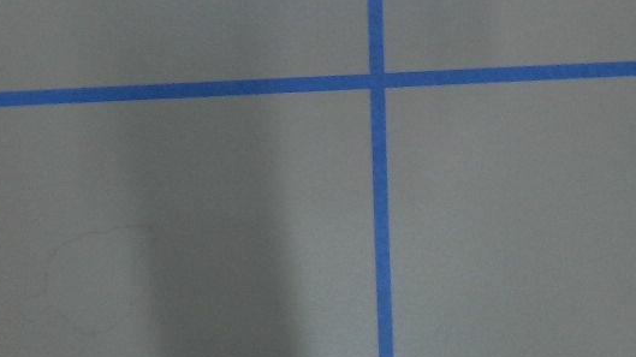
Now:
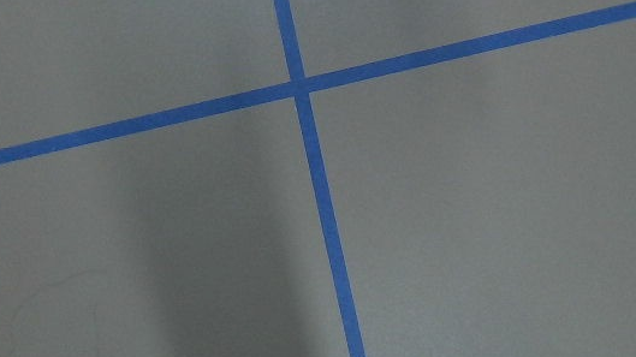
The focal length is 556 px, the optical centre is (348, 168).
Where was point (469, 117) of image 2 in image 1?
[536, 140]
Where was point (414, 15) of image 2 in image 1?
[502, 31]
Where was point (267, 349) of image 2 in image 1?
[300, 328]
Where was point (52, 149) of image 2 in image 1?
[117, 97]
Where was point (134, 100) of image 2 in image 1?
[209, 63]
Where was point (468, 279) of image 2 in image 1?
[504, 294]
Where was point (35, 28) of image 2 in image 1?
out of view
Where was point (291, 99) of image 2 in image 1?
[367, 91]
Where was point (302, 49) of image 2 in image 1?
[386, 44]
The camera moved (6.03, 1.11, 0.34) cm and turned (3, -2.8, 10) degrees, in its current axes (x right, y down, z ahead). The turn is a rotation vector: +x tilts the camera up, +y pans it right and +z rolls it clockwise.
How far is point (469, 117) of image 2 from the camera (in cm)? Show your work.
Match in image 1: (536, 140)
Lens distortion: small
Corrected for the turn = (536, 140) rotated by (-3, 2.8, -10) degrees = (561, 134)
Shift in x = 561 - 469 = 92 px
Pixels from centre = 561 - 348 = 213 px
Depth = (focal length * move right - pixels from centre * move ahead) / shift = (556 * 6.03 - 213 * 0.34) / 92 = (3352.68 - 72.42) / 92 = 3280.26 / 92 = 35.7 cm
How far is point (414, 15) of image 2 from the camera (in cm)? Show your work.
Match in image 1: (502, 31)
Lens distortion: small
Corrected for the turn = (502, 31) rotated by (-3, 2.8, -10) degrees = (506, 33)
Shift in x = 506 - 414 = 92 px
Pixels from centre = 506 - 348 = 158 px
Depth = (focal length * move right - pixels from centre * move ahead) / shift = (556 * 6.03 - 158 * 0.34) / 92 = (3352.68 - 53.72) / 92 = 3298.96 / 92 = 35.9 cm
